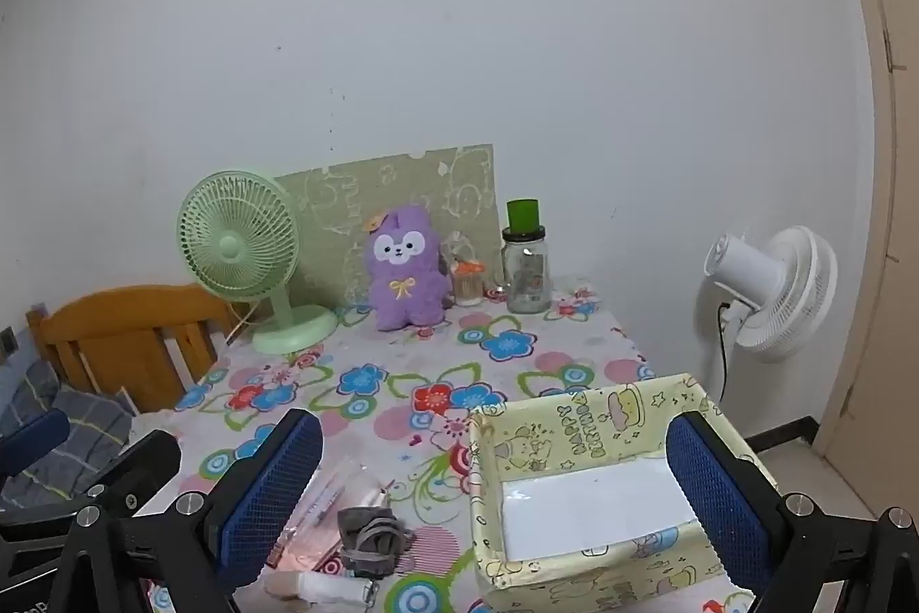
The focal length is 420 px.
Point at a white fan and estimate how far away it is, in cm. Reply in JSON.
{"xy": [781, 287], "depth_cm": 66.4}
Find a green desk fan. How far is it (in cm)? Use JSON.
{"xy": [237, 220], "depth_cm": 52.9}
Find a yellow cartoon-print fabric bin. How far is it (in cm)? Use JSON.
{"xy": [607, 425], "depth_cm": 34.0}
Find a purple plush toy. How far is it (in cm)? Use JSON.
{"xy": [407, 290], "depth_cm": 68.8}
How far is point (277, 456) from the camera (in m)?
0.082
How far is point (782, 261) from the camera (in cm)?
68.0
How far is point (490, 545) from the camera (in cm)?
21.1
